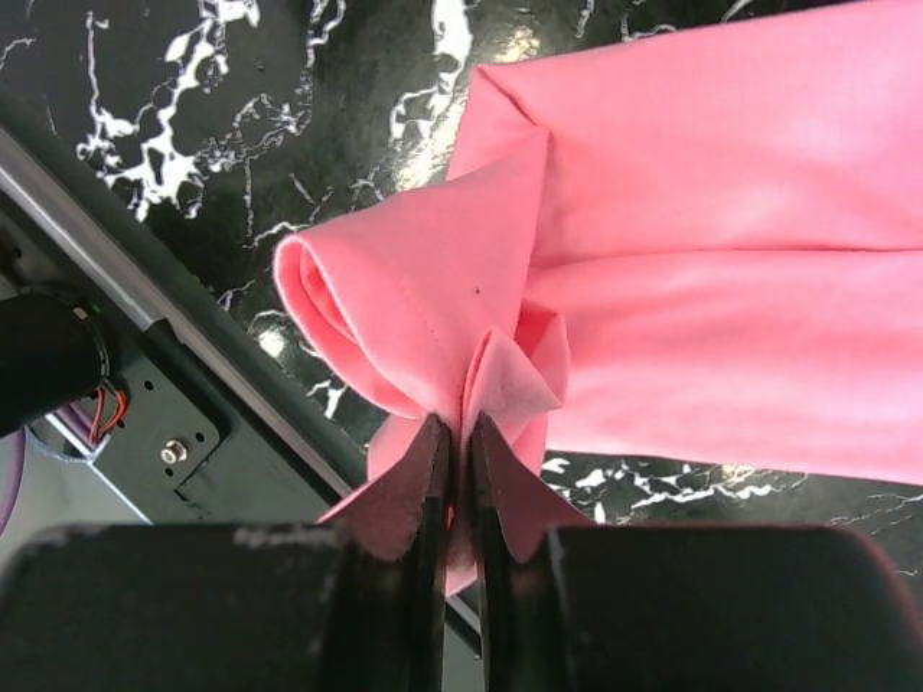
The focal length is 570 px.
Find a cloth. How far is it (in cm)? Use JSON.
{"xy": [665, 253], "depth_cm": 21.5}
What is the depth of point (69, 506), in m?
0.386
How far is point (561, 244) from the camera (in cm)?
22.4
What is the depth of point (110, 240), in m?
0.313
